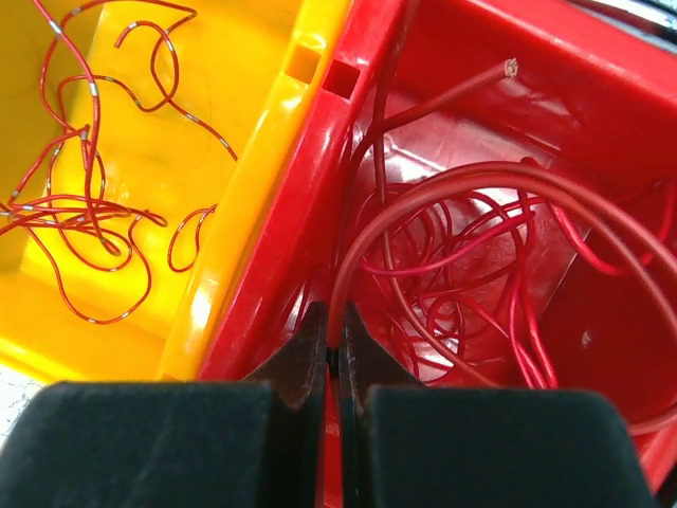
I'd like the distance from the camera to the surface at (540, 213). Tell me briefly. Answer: It's 0.166 metres away.
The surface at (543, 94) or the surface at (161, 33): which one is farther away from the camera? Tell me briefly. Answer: Looks like the surface at (161, 33).
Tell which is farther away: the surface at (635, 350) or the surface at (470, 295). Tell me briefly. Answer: The surface at (470, 295) is more distant.
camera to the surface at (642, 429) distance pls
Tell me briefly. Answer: It's 0.103 metres away.
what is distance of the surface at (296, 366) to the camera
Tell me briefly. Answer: Maybe 0.087 metres.
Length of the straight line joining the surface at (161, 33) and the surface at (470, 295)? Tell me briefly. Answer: Roughly 0.163 metres.
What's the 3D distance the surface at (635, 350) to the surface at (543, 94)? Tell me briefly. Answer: Roughly 0.078 metres in a straight line.
